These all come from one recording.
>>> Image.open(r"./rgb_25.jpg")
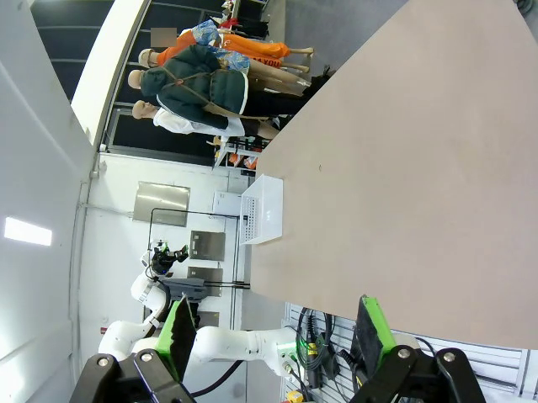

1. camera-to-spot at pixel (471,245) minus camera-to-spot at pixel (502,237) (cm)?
~5 centimetres
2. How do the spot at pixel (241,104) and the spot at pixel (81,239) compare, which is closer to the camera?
The spot at pixel (241,104)
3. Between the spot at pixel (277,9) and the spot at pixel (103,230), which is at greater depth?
The spot at pixel (277,9)
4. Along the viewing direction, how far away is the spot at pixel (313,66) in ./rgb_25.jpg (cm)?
~299 centimetres
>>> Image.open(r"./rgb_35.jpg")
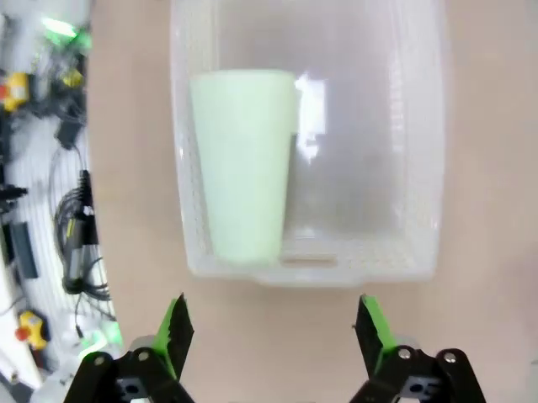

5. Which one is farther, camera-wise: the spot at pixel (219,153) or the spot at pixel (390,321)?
The spot at pixel (390,321)
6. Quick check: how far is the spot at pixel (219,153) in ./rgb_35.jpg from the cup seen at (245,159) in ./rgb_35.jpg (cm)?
~2 centimetres
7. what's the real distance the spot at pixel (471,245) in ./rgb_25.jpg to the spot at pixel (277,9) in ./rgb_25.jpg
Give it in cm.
~537 centimetres
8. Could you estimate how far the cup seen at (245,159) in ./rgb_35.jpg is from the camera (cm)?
~22 centimetres
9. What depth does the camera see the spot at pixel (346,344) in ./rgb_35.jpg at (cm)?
~32 centimetres
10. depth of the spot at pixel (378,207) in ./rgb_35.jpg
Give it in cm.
~30 centimetres
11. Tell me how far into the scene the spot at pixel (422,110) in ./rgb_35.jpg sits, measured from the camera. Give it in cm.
~28 centimetres
